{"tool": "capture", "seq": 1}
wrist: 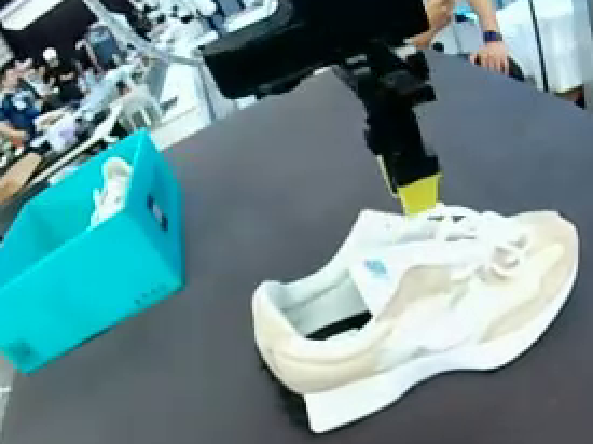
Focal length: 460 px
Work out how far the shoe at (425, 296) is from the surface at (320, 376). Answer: 9.3 cm
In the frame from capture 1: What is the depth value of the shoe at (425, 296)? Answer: 29.9 cm
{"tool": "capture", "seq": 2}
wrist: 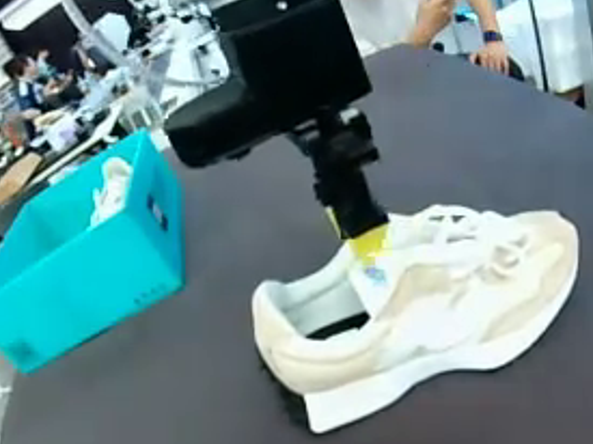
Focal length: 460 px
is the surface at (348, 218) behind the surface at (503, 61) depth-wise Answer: no
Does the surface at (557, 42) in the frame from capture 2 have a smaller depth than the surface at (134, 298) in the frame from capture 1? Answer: no
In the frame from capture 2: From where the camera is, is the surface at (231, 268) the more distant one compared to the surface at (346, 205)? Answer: yes
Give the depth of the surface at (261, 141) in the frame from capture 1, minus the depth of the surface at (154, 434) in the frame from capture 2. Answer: 49.6 cm
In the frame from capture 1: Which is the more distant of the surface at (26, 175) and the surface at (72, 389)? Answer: the surface at (26, 175)
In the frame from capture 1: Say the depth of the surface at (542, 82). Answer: 186.6 cm
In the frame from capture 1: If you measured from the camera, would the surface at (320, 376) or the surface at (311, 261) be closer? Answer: the surface at (320, 376)
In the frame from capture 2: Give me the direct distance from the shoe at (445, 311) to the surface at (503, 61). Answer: 117.7 cm
